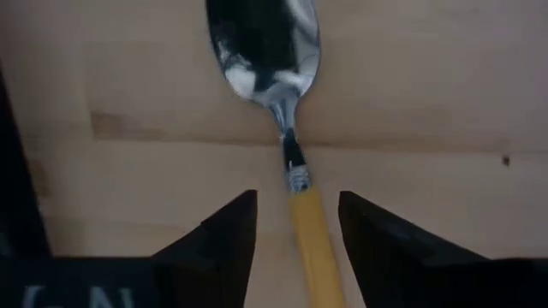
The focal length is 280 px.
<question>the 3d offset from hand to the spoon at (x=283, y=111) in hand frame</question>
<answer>0.007 metres to the left, 0.033 metres up and 0.020 metres forward</answer>
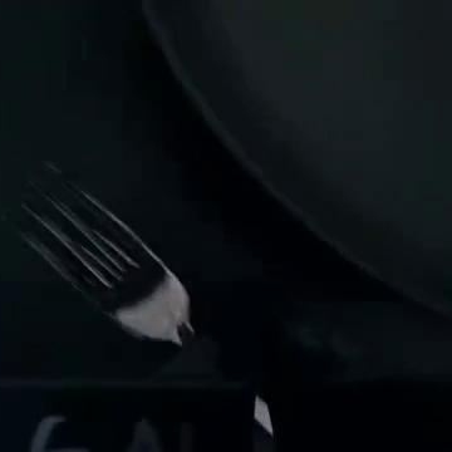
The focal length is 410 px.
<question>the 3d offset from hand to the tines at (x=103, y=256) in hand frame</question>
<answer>0.047 metres to the left, 0.006 metres up and 0.015 metres forward</answer>
